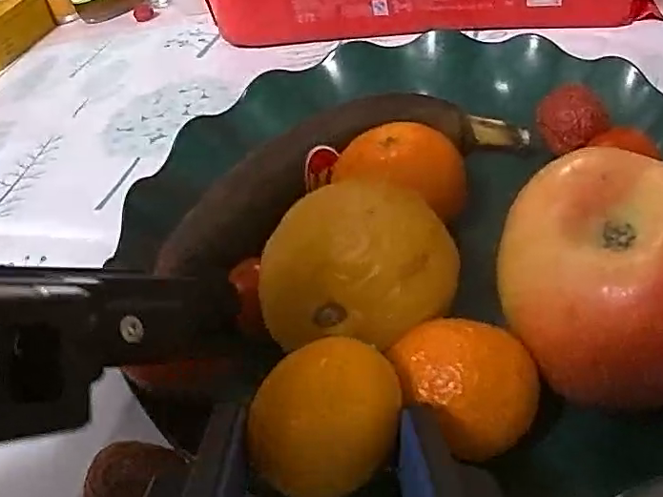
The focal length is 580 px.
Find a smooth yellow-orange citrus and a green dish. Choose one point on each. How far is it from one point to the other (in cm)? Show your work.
Smooth yellow-orange citrus: at (321, 422), depth ≈ 11.2 cm
Green dish: at (582, 461), depth ≈ 13.3 cm
Gap in the image plane ≈ 6.9 cm
Depth gap = 13.3 - 11.2 = 2.1 cm
Distance = √(gap in the image plane² + depth gap²) = √(6.9² + 2.1²) = 7.2 cm
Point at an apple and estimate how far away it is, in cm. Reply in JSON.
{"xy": [618, 267], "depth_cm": 12.1}
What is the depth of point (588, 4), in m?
0.30
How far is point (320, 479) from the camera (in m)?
0.11
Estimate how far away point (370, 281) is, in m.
0.14
